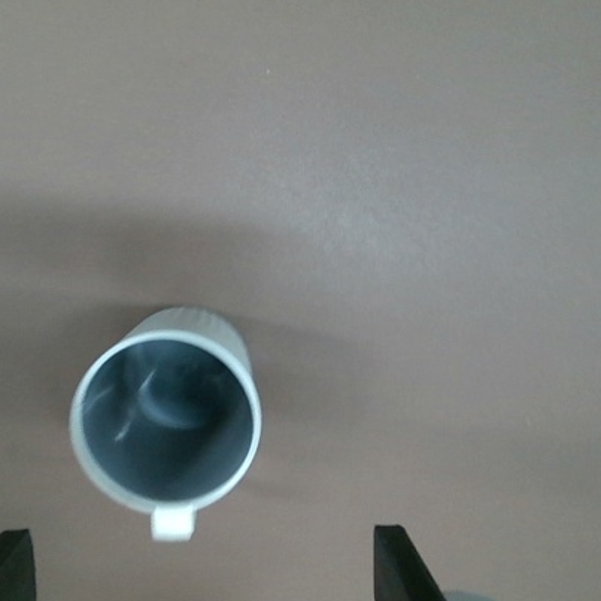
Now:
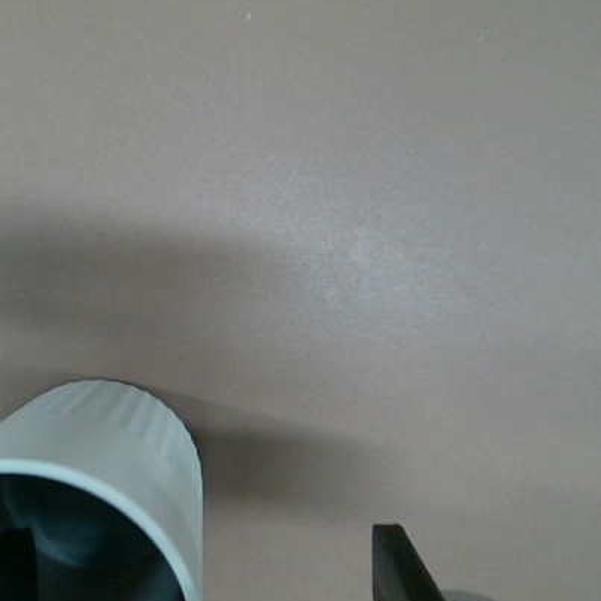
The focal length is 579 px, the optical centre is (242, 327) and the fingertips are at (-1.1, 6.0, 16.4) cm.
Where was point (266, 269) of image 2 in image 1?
[284, 232]
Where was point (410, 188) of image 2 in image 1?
[376, 176]
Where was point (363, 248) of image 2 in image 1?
[346, 215]
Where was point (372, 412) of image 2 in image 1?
[359, 321]
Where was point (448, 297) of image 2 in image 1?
[403, 245]
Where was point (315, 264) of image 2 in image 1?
[316, 228]
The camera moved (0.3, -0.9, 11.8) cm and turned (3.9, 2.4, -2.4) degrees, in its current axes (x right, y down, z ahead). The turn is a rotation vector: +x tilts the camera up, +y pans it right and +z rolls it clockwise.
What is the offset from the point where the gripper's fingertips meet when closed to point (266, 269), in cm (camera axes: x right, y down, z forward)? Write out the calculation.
Same point in image 1: (284, 232)
Lens distortion: small
With the camera's turn undone = (284, 232) rotated by (-3.9, -2.4, 2.4) degrees = (262, 274)
Disparity in y = 274 - 269 = 5 px, too small to triangulate
Depth by eye: about 20.0 cm
Right of the camera = (x - centre x) * depth / focal length = (266 - 242) * 20.0 / 579 = 0.8 cm
Down from the camera = (y - centre y) * depth / focal length = (269 - 327) * 20.0 / 579 = -2.0 cm
From the fingertips = (right, down, depth) - fingertips = (0.8, -2.0, 20.0) - (-1.1, 6.0, 16.4) = (1.9, -8.0, 3.6) cm
Would closing now pinch that exact spot? no
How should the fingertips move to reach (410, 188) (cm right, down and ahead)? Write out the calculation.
Same point in image 1: (376, 176)
Lens distortion: small
With the camera's turn undone = (376, 176) rotated by (-3.9, -2.4, 2.4) degrees = (354, 224)
Disparity in x = 354 - 410 = -56 px
Pixels from centre = 354 - 242 = 112 px
Depth = (focal length * move right - pixels from centre * move ahead) / disparity = (579 * 0.3 - 112 * 11.8) / (-56) = (173.7 - 1321.6) / (-56) = -1147.9 / (-56) = 20.5 cm
Right of the camera = (x - centre x) * depth / focal length = (410 - 242) * 20.5 / 579 = 5.9 cm
Down from the camera = (y - centre y) * depth / focal length = (188 - 327) * 20.5 / 579 = -4.9 cm
From the fingertips = (right, down, depth) - fingertips = (5.9, -4.9, 20.5) - (-1.1, 6.0, 16.4) = (7.0, -10.9, 4.1) cm
Would closing now pinch that exact spot? no
